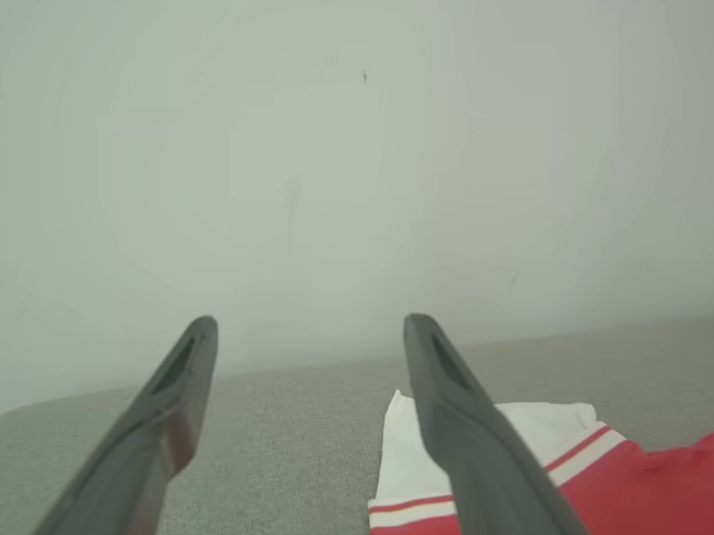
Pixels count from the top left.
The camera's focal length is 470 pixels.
[request] Let me know whether the spot at pixel x=180, y=155 is farther from the camera than 25 centimetres. Write 1 for yes and 0 for no.
[reply] 1
[request] Let me know whether the spot at pixel x=582, y=496 is farther from the camera than 37 centimetres. Write 1 for yes and 0 for no.
[reply] 0
[request] Let me know whether the spot at pixel x=366, y=440 is farther from the camera than 10 centimetres. Write 1 for yes and 0 for no.
[reply] 1
[request] Let me know whether the spot at pixel x=473, y=77 is farther from the camera than 30 centimetres. Write 1 for yes and 0 for no.
[reply] 1
[request] Let me know whether the spot at pixel x=126, y=24 is farther from the camera than 58 centimetres. Write 1 for yes and 0 for no.
[reply] 0
